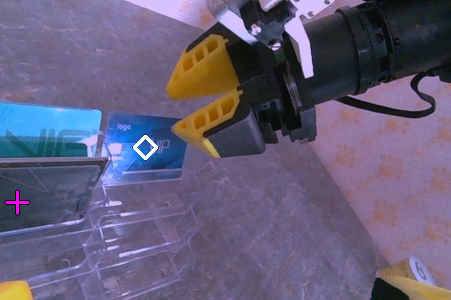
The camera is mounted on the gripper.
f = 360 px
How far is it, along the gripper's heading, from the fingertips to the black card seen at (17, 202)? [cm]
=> 10.8 centimetres.
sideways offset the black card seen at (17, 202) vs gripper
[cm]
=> 11.0 centimetres left.
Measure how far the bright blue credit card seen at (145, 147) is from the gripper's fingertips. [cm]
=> 20.2 centimetres.
